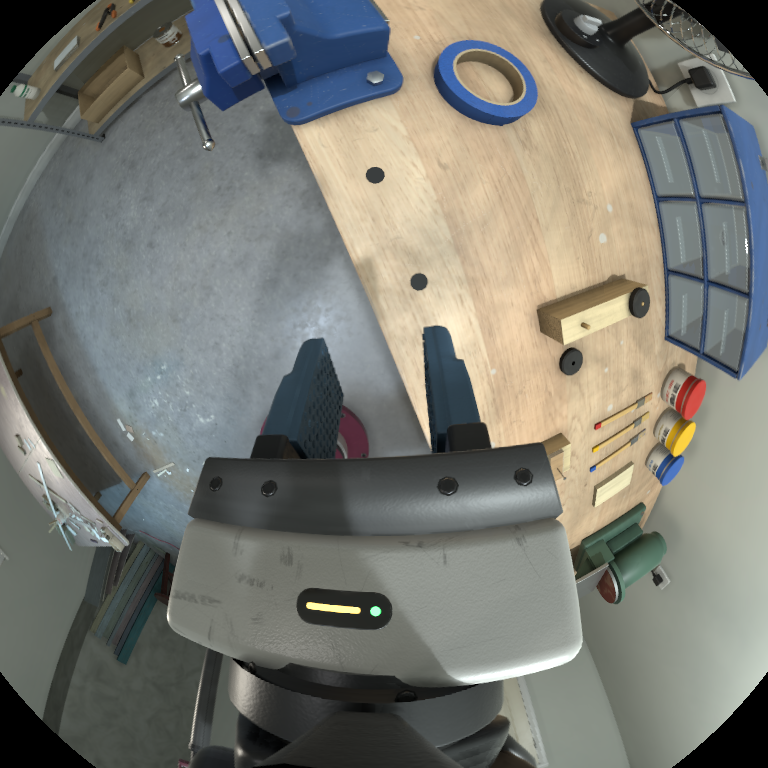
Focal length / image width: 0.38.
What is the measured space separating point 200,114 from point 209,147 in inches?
1.76

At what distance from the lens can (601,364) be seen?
0.340 meters

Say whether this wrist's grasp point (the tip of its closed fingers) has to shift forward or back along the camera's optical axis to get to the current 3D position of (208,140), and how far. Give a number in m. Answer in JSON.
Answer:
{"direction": "forward", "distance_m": 0.026}

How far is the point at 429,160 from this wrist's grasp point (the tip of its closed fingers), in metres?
0.239

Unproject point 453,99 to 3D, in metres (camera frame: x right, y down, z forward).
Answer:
(0.069, -0.284, 0.183)

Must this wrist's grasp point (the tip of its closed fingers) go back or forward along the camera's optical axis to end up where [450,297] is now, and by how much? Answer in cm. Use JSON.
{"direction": "forward", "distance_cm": 16.0}

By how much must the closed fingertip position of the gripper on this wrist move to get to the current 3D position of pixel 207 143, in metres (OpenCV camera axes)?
(-0.154, -0.204, 0.027)

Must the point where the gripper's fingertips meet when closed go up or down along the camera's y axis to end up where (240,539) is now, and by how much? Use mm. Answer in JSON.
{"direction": "down", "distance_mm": 45}

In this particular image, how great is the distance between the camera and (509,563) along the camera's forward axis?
0.148 ft

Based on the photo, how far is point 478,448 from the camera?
71 mm

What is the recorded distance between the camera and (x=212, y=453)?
4.678 feet

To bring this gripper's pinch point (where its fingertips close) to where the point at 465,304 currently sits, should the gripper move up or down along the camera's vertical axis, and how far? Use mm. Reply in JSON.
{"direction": "up", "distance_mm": 77}

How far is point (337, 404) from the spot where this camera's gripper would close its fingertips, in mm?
27

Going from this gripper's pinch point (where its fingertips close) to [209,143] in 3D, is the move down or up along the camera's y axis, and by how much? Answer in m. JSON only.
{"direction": "up", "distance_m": 0.204}

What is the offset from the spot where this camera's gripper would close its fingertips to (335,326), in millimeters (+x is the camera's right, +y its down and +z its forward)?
(-200, -231, 1047)

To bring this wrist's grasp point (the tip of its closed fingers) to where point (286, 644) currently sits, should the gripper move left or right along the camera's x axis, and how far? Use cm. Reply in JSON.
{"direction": "left", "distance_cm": 1.7}

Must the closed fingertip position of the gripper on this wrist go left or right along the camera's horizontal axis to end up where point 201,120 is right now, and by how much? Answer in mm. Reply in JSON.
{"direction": "left", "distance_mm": 164}

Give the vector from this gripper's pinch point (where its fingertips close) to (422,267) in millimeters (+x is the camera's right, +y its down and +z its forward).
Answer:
(41, -109, 145)
